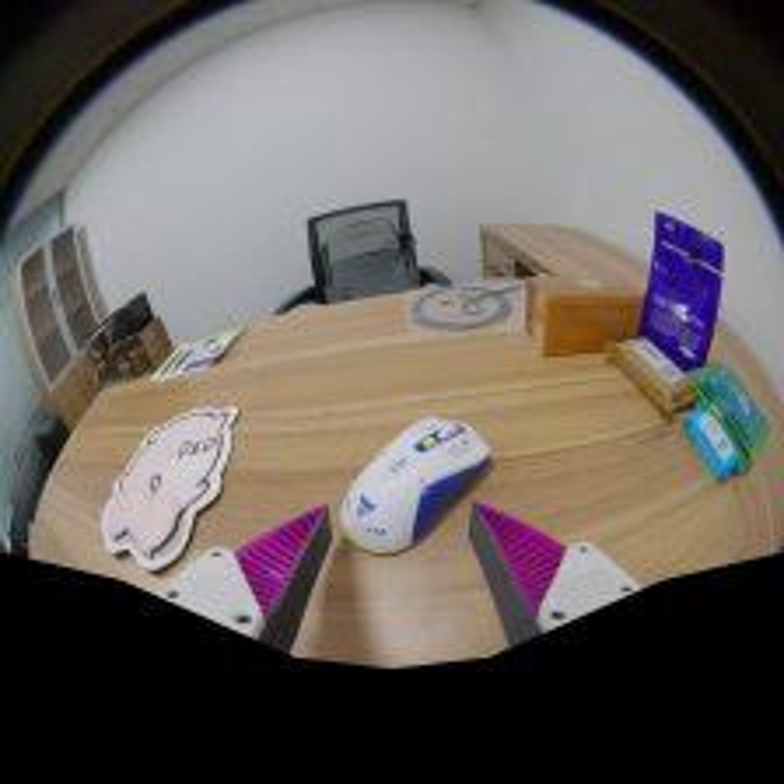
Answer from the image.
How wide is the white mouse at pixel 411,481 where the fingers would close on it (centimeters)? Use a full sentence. In reality, the white mouse at pixel 411,481 is 6.1 centimeters wide.
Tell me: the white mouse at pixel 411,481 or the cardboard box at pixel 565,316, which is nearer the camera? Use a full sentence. In this photo, of the white mouse at pixel 411,481 and the cardboard box at pixel 565,316, the one closer to the camera is the white mouse.
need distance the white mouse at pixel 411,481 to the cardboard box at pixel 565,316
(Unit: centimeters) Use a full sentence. The actual distance between the white mouse at pixel 411,481 and the cardboard box at pixel 565,316 is close to 27.4 centimeters.
